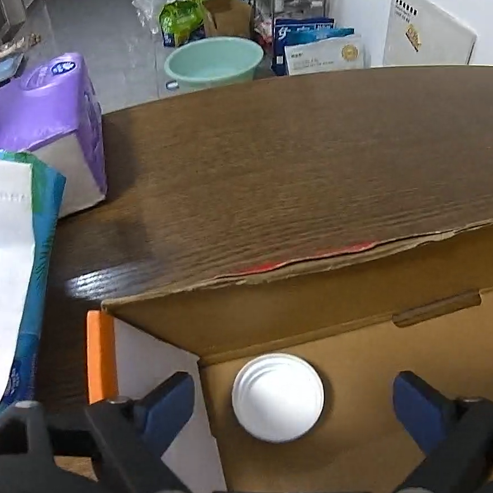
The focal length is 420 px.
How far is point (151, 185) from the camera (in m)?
0.279
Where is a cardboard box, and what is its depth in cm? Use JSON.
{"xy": [227, 15], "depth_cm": 172.6}
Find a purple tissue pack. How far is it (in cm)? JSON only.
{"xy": [46, 113], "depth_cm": 22.6}
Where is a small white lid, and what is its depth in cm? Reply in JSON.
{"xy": [276, 391], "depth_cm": 18.1}
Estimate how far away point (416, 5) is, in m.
1.012
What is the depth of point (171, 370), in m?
0.172
